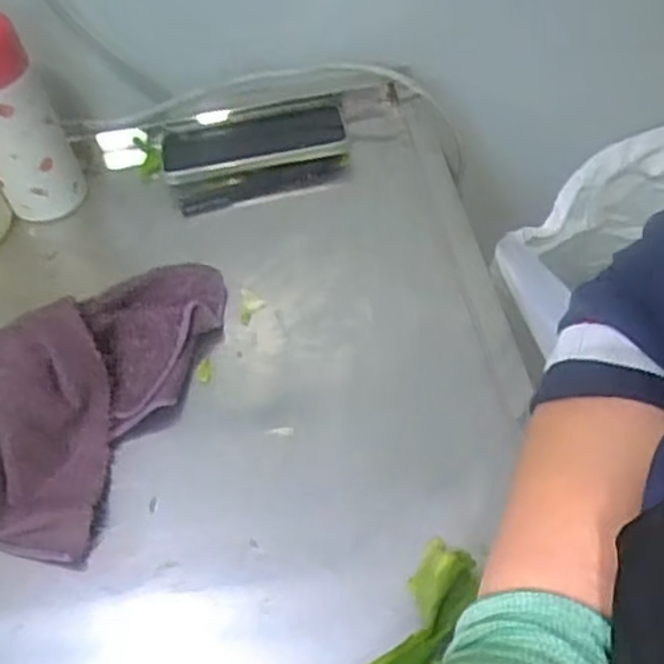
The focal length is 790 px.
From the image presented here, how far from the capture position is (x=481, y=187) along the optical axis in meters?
0.812

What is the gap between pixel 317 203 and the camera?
26.35 inches

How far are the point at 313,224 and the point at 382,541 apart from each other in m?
0.275

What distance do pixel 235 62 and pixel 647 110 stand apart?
49.4 cm

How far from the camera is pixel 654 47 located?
81.2cm

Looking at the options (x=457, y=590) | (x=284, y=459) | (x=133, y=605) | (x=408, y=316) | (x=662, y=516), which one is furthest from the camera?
(x=408, y=316)

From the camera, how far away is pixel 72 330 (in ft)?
1.787

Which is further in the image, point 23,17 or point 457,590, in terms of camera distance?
point 23,17

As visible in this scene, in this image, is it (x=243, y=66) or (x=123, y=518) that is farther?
(x=243, y=66)

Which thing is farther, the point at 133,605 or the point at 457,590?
the point at 133,605

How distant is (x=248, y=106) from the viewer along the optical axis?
2.494 ft

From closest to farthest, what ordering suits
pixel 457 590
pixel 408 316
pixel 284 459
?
1. pixel 457 590
2. pixel 284 459
3. pixel 408 316

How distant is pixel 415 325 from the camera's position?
1.932ft

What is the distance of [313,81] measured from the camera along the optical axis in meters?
0.737

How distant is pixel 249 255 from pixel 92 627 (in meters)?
0.296

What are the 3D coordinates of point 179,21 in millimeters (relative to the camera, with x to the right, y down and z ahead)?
(-125, -254, 676)

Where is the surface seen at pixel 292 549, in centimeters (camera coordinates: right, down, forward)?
(-2.5, 13.5, 48.5)

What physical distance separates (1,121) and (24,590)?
34.6 centimetres

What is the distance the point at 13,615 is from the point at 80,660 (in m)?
0.053

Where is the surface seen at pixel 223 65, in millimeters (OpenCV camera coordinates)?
(-97, -237, 731)

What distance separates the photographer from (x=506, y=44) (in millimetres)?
733

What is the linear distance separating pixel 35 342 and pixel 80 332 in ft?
0.097

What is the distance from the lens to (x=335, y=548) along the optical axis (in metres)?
0.482
